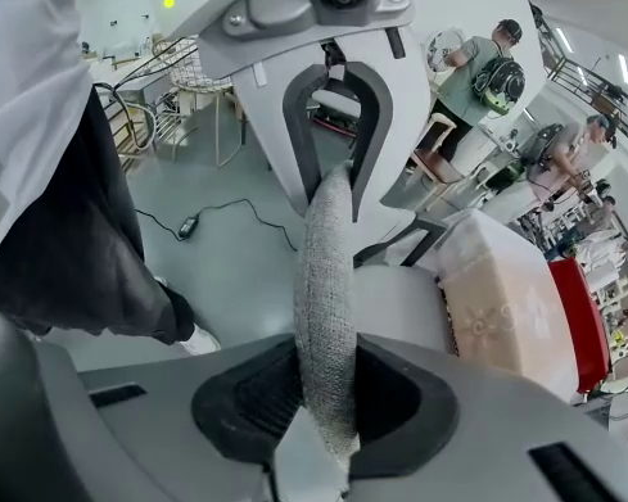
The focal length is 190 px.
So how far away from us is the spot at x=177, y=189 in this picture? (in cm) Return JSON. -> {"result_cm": 99.3}
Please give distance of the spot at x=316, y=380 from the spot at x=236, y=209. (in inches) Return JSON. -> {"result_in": 42.4}
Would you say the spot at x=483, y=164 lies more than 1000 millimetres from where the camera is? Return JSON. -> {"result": true}
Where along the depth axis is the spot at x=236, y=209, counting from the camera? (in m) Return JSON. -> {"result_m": 1.033}
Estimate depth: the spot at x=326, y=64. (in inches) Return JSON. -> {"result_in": 2.7}
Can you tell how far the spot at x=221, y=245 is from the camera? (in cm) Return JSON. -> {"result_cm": 92.9}
